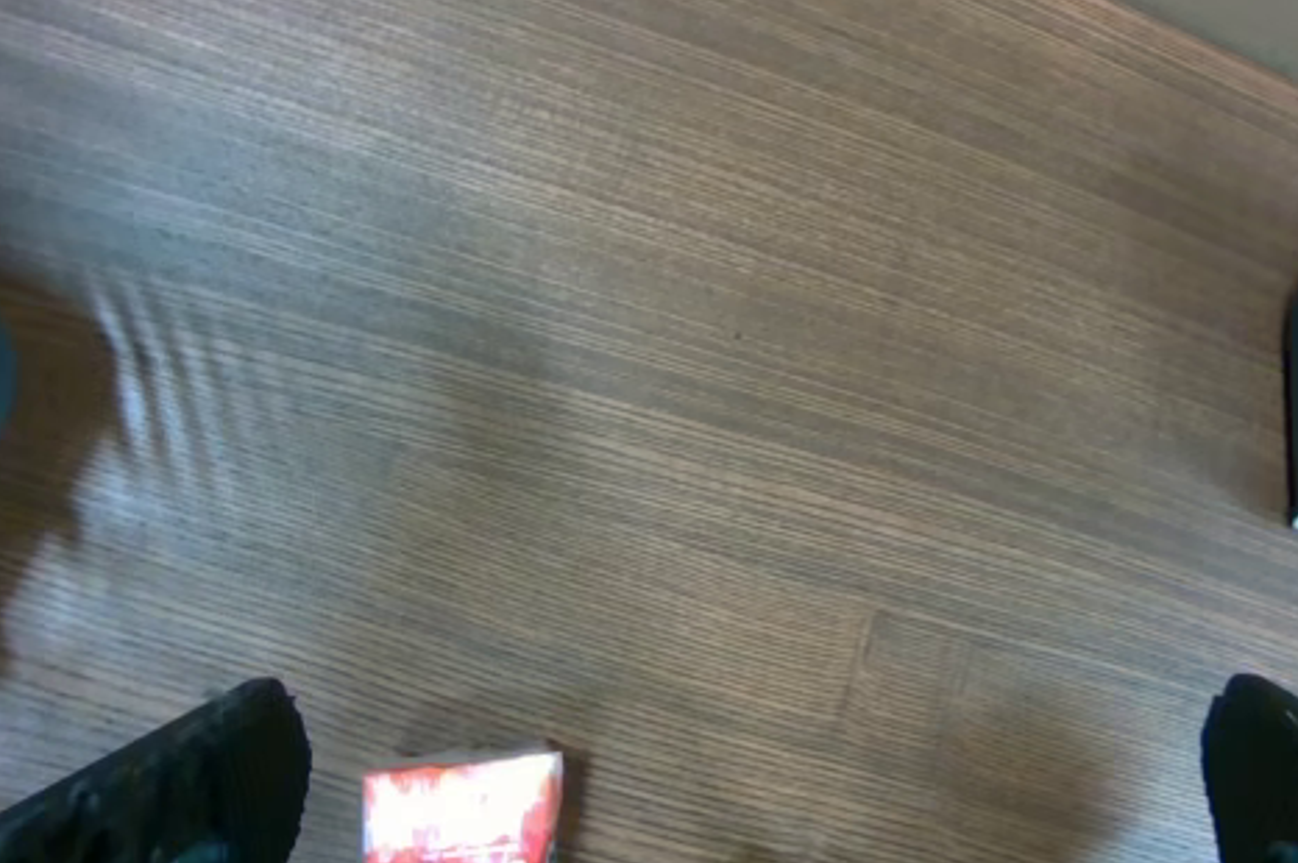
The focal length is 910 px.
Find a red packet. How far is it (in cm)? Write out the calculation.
Position in the image: (458, 814)
Endpoints: (366, 829), (555, 829)
Span in the image = 555 - 366 = 189 px
Real span ≈ 4.8 cm
Depth = focal length × real span / span in the image = 910 × 4.8 / 189 = 23.1 cm
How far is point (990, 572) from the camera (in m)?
0.320
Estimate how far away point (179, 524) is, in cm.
26.6
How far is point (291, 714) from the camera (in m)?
0.094
